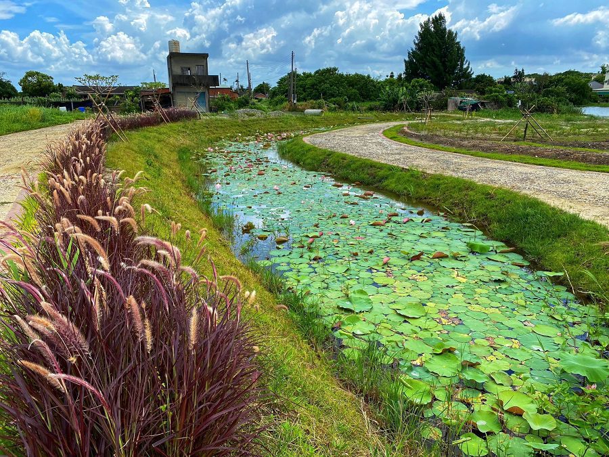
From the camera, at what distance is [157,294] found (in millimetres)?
1840

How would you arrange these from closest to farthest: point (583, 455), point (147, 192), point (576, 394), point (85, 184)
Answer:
point (583, 455), point (576, 394), point (85, 184), point (147, 192)

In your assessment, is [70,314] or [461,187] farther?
[461,187]

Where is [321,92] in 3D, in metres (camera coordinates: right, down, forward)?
(1.92, -15.16, 43.56)

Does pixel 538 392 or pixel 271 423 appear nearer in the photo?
pixel 271 423

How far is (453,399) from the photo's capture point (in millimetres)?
2682

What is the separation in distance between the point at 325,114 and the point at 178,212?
26088 mm

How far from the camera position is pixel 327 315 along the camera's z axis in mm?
3721

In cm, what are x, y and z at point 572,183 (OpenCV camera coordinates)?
(518, -86, 756)

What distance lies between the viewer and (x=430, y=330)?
3.43 metres

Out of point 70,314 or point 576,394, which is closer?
point 70,314

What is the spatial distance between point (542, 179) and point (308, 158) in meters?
6.83

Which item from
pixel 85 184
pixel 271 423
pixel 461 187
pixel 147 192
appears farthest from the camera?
pixel 461 187

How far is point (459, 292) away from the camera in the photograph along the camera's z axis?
4082 millimetres

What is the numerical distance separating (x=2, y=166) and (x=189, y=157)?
240 inches

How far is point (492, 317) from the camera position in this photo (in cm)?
359

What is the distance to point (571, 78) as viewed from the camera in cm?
4519

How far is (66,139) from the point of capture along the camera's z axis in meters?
7.44

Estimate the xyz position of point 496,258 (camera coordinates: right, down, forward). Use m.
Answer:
(2.41, 0.38, 4.92)

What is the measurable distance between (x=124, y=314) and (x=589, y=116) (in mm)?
34596

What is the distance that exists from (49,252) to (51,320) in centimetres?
120

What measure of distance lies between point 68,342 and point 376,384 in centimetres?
205

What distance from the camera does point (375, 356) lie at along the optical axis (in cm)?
297
